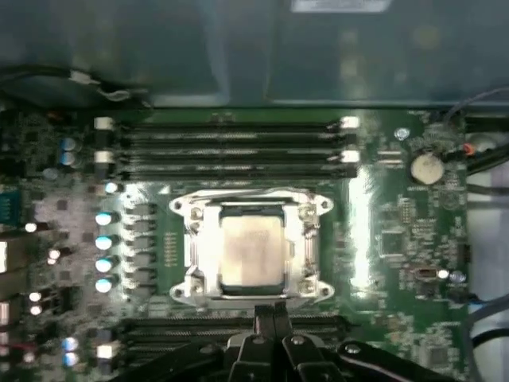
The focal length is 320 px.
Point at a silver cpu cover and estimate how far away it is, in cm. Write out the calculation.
Pixel: (199, 243)
Edges: (186, 247), (318, 246)
Size in the image = √((318 - 186)² + (247 - 246)²) = 132 px
Physical size ≈ 8.3 cm
Distance = focal length · physical size / size in the image = 320 · 8.3 / 132 = 20.1 cm
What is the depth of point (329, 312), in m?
0.203
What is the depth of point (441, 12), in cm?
10.4
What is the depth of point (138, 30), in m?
0.117
